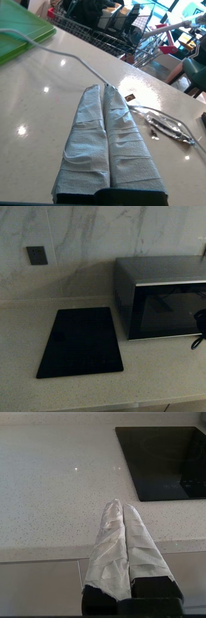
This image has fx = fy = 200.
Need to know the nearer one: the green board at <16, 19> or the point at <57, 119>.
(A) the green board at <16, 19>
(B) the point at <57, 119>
B
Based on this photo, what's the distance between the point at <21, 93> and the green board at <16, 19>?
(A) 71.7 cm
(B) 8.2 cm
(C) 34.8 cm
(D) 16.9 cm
C
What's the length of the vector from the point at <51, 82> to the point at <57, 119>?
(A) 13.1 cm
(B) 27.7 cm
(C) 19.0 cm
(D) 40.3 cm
A
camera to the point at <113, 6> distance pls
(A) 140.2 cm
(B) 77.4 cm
A
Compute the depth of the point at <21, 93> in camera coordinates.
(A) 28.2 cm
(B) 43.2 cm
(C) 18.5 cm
B
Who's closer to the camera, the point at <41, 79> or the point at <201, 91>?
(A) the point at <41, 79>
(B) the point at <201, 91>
A
